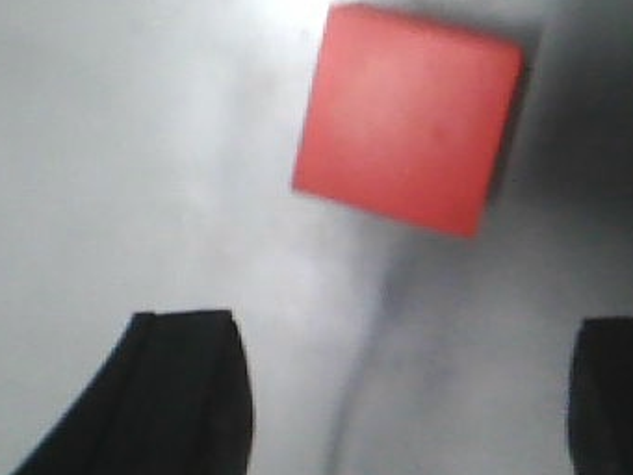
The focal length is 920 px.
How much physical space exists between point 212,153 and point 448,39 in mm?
72

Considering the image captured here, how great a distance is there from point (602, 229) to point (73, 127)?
12.0 centimetres

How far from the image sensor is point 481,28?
188mm

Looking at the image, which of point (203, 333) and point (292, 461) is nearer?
point (203, 333)

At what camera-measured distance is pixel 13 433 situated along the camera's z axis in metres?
0.239

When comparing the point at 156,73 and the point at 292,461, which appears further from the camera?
the point at 292,461

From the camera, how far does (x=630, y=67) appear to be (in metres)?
0.184

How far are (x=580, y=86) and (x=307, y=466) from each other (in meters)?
0.110

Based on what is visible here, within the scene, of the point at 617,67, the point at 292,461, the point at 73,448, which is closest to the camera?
the point at 73,448

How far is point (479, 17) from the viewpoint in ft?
0.614

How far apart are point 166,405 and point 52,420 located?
0.495 ft

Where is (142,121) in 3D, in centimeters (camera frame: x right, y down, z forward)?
(-3.9, -2.6, 21.0)

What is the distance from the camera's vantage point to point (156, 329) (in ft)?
0.360

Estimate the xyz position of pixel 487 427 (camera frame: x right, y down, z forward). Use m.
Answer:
(0.039, 0.043, 0.213)

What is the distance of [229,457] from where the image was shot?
0.355 feet

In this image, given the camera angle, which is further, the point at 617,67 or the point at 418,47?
the point at 617,67

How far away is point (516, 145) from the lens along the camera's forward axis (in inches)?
7.60

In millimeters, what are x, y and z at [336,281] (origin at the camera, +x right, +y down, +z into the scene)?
(5, 10, 211)

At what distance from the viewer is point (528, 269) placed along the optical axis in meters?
0.200

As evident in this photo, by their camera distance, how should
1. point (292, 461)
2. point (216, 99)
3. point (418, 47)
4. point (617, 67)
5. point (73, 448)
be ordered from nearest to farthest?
point (73, 448), point (418, 47), point (617, 67), point (216, 99), point (292, 461)

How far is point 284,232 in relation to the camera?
0.690ft

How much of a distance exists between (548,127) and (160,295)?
9.7 centimetres
